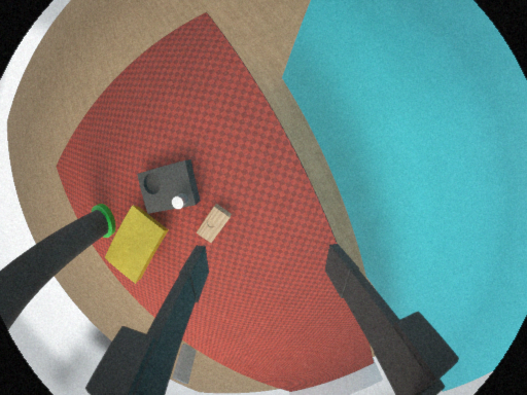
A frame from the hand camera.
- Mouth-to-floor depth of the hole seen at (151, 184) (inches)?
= 0.4
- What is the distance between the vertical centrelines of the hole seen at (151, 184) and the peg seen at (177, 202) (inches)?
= 2.8
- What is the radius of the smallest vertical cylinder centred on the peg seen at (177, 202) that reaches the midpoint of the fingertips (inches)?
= 5.7
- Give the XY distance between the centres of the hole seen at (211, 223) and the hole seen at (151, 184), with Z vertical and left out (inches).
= 5.5
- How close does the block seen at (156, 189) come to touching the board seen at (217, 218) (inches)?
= 1.1
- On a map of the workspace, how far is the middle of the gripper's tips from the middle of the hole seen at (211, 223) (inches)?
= 4.4
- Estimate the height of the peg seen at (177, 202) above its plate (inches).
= 1.0
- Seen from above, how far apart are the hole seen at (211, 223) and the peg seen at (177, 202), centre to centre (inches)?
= 2.8
